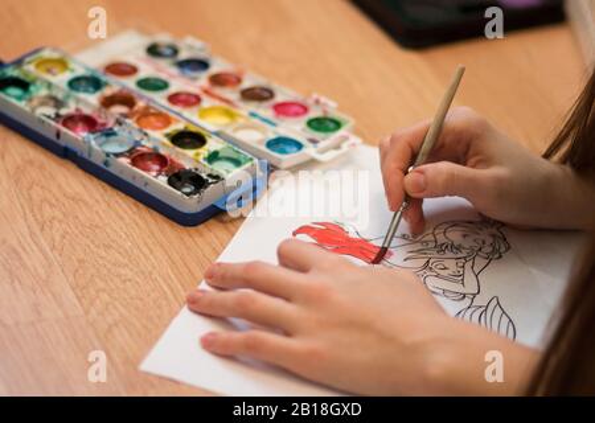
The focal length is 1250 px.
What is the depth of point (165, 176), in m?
0.754
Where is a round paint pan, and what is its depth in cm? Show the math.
Position in the image: (226, 159)
Opposite edges: (205, 160), (250, 159)
Size in the image = √((250 − 205)² + (160 − 159)²) = 45 px
Actual size ≈ 2.8 cm
Distance from the camera = focal length × actual size ÷ size in the image = 1250 × 2.8 ÷ 45 = 77.8 cm
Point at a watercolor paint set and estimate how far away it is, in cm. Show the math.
Position in the image: (225, 97)
Opposite edges: (87, 49), (349, 147)
Size in the image = √((349 − 87)² + (147 − 49)²) = 280 px
Actual size ≈ 18.9 cm
Distance from the camera = focal length × actual size ÷ size in the image = 1250 × 18.9 ÷ 280 = 84.4 cm
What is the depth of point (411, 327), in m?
0.648
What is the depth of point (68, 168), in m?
0.783
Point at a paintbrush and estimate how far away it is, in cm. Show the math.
Position in the image: (422, 157)
Opposite edges: (377, 263), (462, 68)
Size in the image = √((462 − 377)² + (263 − 68)²) = 213 px
Actual size ≈ 12.8 cm
Distance from the camera = focal length × actual size ÷ size in the image = 1250 × 12.8 ÷ 213 = 75.1 cm
